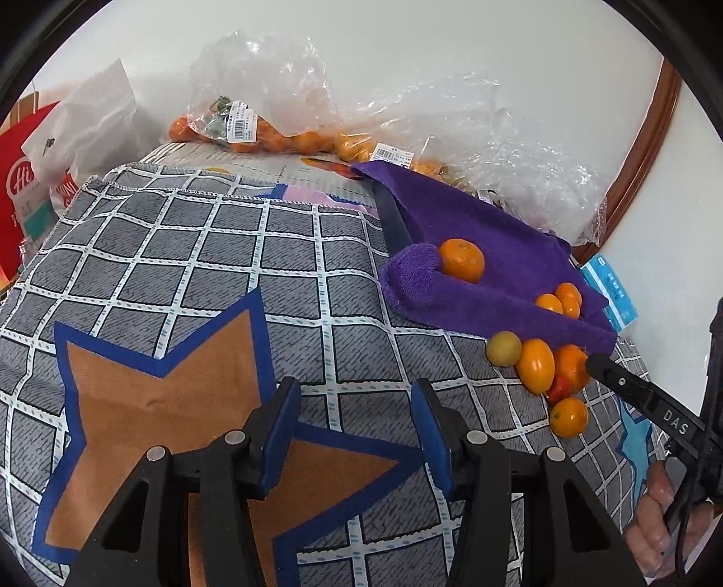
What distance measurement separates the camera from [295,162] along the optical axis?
0.287 meters

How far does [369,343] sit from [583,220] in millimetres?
608

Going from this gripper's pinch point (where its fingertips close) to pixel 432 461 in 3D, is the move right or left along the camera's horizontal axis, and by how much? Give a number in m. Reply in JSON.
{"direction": "right", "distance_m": 0.025}

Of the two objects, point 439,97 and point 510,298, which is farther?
point 439,97

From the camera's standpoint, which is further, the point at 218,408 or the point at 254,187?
the point at 254,187

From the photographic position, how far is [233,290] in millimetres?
145

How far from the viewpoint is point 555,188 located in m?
0.326

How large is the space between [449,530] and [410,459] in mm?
41

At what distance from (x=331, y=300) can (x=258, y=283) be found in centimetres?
4.4

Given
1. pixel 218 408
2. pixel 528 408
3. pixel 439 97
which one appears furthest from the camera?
pixel 439 97

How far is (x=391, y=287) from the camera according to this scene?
161mm

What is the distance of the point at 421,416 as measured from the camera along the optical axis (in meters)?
0.098

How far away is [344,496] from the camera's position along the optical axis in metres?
0.093

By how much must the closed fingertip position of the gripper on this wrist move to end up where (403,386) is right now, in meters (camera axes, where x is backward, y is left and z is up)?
(-0.010, -0.025, -0.003)

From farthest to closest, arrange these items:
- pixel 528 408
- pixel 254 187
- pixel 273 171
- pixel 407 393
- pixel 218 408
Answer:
pixel 273 171 > pixel 254 187 > pixel 528 408 > pixel 407 393 > pixel 218 408

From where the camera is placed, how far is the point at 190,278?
0.139m

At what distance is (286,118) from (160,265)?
0.597 ft

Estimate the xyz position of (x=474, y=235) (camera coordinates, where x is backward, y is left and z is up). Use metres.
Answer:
(-0.310, -0.144, 0.097)

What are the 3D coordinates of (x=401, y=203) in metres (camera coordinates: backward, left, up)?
(-0.219, -0.037, 0.092)

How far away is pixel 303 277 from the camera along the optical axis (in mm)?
169

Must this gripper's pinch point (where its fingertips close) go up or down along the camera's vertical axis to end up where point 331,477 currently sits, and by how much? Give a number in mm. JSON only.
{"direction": "down", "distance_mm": 30}

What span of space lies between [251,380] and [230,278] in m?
0.068

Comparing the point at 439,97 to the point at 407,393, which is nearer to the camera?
the point at 407,393

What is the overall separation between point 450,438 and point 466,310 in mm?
110

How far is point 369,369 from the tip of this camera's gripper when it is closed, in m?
0.012

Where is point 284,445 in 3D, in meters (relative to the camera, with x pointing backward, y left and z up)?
(-0.082, 0.024, -0.043)

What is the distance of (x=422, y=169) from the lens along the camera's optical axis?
1.123ft
